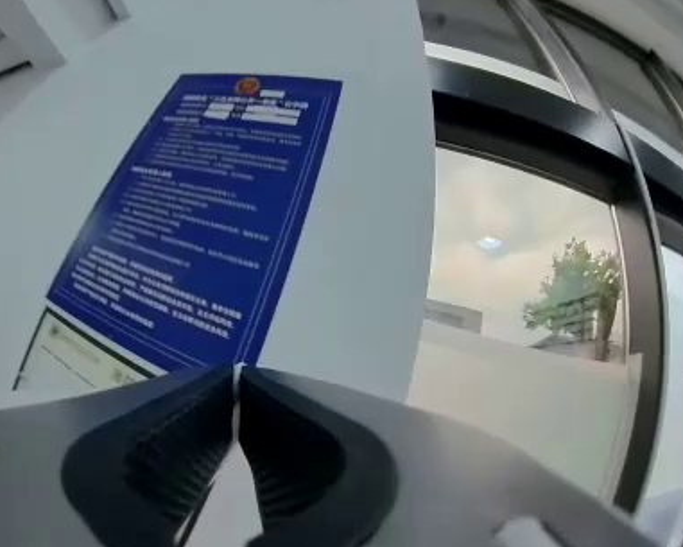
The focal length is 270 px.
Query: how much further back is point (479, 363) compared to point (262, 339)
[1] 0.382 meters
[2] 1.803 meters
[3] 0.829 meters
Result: 1
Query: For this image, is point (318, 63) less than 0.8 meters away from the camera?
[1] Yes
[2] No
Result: 1
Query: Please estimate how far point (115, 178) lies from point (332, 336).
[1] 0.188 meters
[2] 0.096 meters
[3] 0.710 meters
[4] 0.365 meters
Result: 4
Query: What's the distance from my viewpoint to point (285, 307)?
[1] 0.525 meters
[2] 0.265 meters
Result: 2
